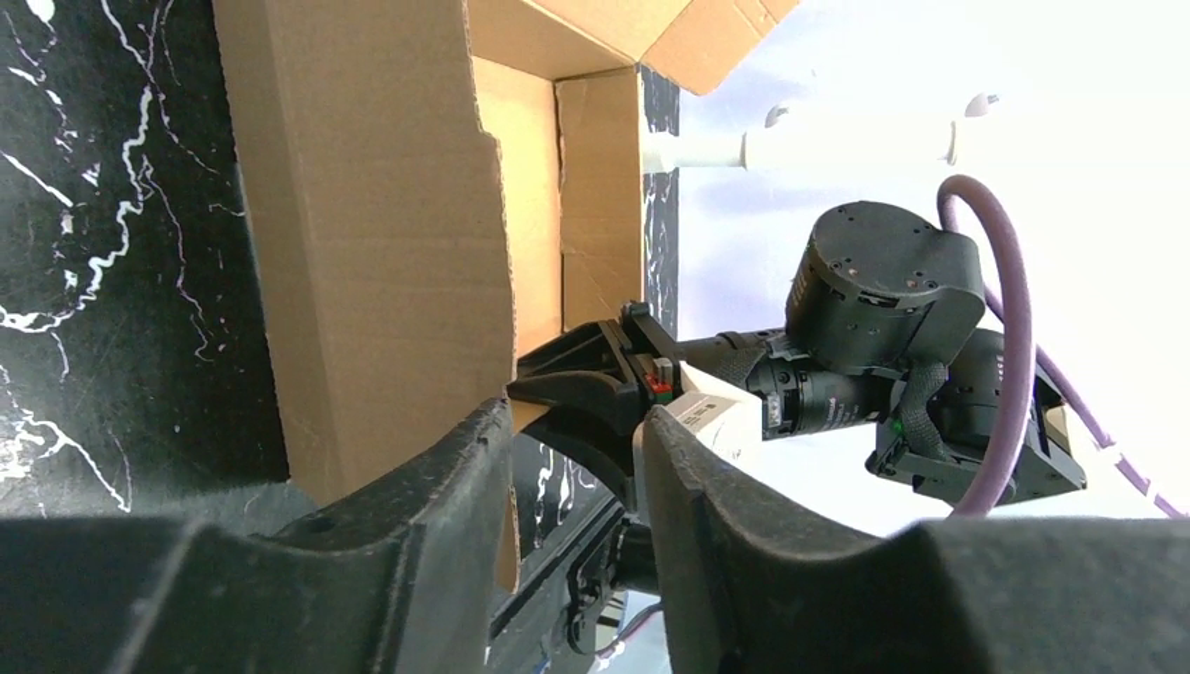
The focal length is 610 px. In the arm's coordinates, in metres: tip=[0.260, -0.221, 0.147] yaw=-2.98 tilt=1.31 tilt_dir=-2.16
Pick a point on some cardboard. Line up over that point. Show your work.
Cardboard: pixel (435, 118)
Where the gripper would land: (200, 382)
Error right in the image: about -0.001 m
Error up in the image: about 0.074 m
Image right, in the arm's axes = (cos(yaw), sin(yaw)) = (cos(-2.98), sin(-2.98)) = (-0.987, -0.161)
Image up, in the arm's axes = (-sin(yaw), cos(yaw)) = (0.161, -0.987)
Move = error right * image right + error up * image up = -0.001 * (-0.987, -0.161) + 0.074 * (0.161, -0.987) = (0.013, -0.073) m
Target = tip + move = (0.260, -0.221) + (0.013, -0.073) = (0.273, -0.294) m
Distance to move = sqrt(0.013^2 + (-0.073)^2) = 0.074 m
Lined up before the move (within 0.02 m)? 0.074 >= 0.02, so no
